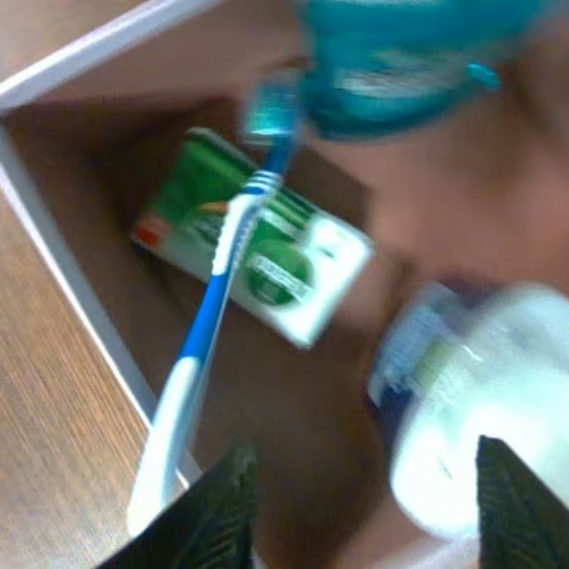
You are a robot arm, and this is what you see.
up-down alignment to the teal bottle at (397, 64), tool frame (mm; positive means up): +67
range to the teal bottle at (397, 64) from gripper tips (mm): 108
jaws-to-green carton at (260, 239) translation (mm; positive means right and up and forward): -39, +0, +126
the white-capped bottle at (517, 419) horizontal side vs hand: right
